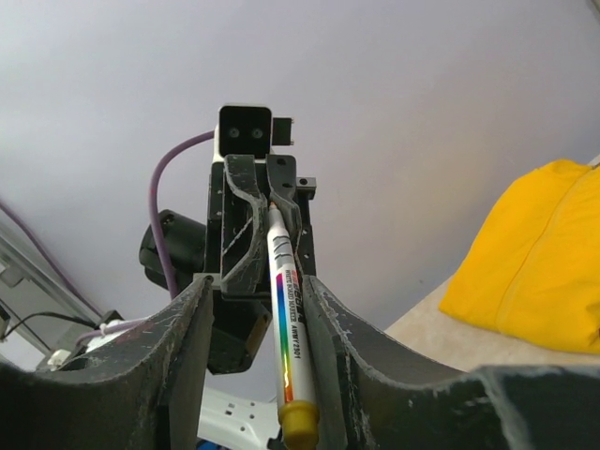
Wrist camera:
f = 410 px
Please compare pixel (35, 227) and pixel (562, 185) and say which is nearer to the camera.
1: pixel (562, 185)
2: pixel (35, 227)
1
Verify: pixel (382, 349) has smaller depth from the camera than pixel (215, 52).
1: No
2: Yes
2
Where along the depth axis is pixel (112, 355), counting from the camera?
1: 13 centimeters
2: 7 centimeters
2
Depth to pixel (202, 131), please.
1: 70 centimeters
2: 219 centimeters
3: 123 centimeters
1
Distance from camera to pixel (53, 264): does it exceed 40 centimeters?
1: No
2: Yes
2
If you measured straight from pixel (35, 227) to pixel (53, 264) with a ruler, what would you get?
1: 8 centimeters
2: 14 centimeters
3: 25 centimeters
1
